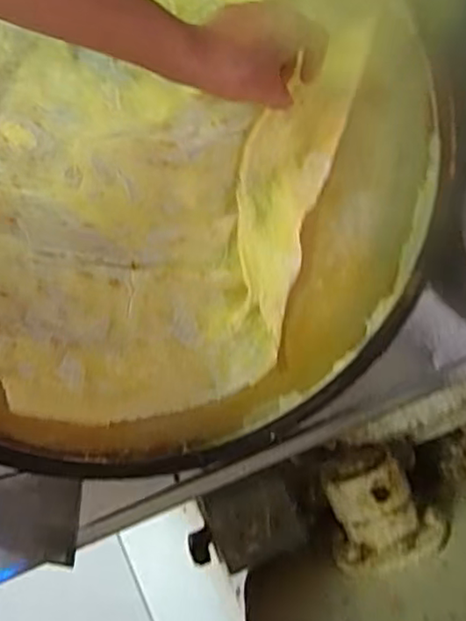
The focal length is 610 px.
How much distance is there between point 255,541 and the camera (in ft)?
2.208

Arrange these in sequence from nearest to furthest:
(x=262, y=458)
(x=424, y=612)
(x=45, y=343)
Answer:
(x=45, y=343), (x=262, y=458), (x=424, y=612)

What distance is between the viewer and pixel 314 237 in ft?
1.639

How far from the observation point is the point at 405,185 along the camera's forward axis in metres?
0.501

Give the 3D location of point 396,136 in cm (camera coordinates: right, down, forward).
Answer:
(13.1, -14.2, 49.9)

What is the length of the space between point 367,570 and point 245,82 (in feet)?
1.608

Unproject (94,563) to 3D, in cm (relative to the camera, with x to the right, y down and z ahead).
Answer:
(-29.9, 52.7, 137.3)

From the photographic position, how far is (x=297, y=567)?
27.36 inches

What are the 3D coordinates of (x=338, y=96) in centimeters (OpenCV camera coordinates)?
(8.3, -17.0, 47.8)

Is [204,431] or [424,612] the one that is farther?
[424,612]

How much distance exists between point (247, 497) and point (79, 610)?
822 millimetres

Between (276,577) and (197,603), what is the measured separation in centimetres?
68.0

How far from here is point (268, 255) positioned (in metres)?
0.474

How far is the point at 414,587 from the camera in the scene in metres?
0.617

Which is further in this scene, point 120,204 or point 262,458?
point 262,458

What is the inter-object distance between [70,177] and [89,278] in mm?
83

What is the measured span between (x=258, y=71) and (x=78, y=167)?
0.534ft

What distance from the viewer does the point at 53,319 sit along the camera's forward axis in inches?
18.19

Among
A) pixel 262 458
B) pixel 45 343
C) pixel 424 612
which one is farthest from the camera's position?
pixel 424 612

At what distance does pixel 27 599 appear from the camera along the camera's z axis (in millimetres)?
1364

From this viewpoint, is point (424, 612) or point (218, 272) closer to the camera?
point (218, 272)

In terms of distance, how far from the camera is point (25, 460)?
444mm

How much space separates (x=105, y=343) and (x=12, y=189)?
0.143 meters
